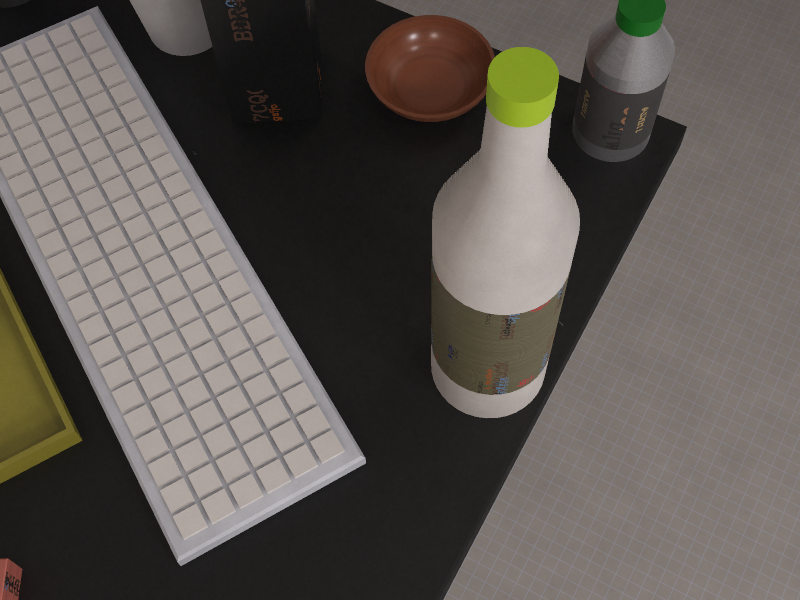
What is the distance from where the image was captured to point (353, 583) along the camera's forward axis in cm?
66.6

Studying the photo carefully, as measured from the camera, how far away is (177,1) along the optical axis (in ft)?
2.60

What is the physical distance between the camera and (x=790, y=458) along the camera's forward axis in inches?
52.98

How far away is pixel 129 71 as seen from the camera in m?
0.83

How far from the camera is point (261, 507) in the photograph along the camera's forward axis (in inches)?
26.54

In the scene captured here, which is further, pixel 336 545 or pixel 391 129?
pixel 391 129

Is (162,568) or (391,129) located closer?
(162,568)

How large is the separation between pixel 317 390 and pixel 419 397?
6.7 cm

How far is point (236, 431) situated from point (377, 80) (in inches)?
11.51

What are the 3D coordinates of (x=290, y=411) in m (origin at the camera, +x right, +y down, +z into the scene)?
(-0.070, 0.071, 0.703)

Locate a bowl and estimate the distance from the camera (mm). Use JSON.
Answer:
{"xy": [429, 67], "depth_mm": 841}

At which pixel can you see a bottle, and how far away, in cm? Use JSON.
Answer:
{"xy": [623, 81], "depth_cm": 72.2}

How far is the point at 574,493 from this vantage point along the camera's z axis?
1.33 metres

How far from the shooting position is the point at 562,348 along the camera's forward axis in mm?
734

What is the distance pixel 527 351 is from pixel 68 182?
36.7 cm

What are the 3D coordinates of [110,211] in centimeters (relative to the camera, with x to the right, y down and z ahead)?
(-20.4, -6.2, 77.2)

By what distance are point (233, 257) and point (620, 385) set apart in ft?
2.51

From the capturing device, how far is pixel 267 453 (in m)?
0.69

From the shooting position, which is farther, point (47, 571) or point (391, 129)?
point (391, 129)
